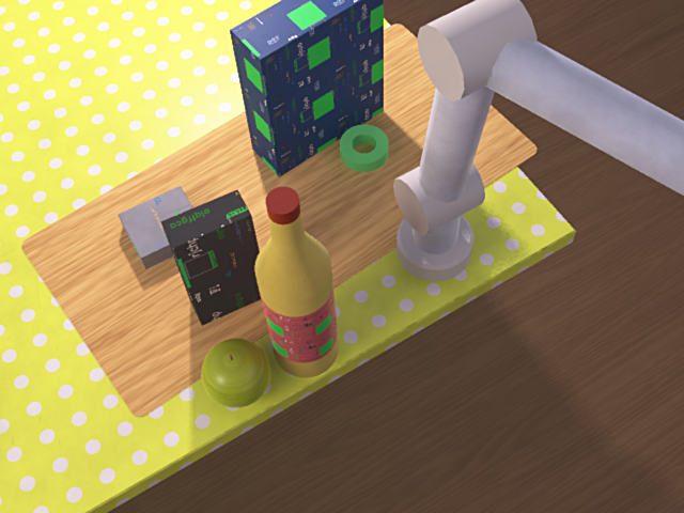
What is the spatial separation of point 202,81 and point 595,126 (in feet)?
2.24

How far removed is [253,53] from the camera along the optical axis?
1.04 meters

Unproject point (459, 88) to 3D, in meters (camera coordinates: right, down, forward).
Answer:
(0.098, -0.141, 0.790)

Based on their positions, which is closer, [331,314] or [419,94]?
[331,314]

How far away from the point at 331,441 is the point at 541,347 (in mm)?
506

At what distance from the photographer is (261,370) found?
1.02 metres

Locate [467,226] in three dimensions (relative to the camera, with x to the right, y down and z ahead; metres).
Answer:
(0.150, -0.036, 1.128)

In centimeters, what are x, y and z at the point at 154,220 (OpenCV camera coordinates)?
(-23.1, -4.4, 115.9)

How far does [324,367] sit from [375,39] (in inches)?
15.79

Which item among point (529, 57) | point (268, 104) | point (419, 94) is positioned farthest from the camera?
point (419, 94)

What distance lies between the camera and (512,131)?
48.94 inches

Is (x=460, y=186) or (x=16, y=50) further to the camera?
(x=16, y=50)

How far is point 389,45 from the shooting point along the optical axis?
1.33m

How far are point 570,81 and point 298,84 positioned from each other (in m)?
0.41

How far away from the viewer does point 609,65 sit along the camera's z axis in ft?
8.16

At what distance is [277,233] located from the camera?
85.8 centimetres

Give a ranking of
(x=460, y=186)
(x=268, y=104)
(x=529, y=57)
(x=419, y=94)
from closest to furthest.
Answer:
1. (x=529, y=57)
2. (x=460, y=186)
3. (x=268, y=104)
4. (x=419, y=94)

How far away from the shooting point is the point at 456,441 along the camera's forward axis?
1968 mm

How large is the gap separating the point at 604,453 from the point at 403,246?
103.8cm

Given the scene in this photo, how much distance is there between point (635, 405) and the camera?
1.99 meters

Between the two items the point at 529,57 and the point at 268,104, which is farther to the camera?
the point at 268,104

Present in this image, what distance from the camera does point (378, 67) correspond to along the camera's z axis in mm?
1190

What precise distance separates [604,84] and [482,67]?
0.10m
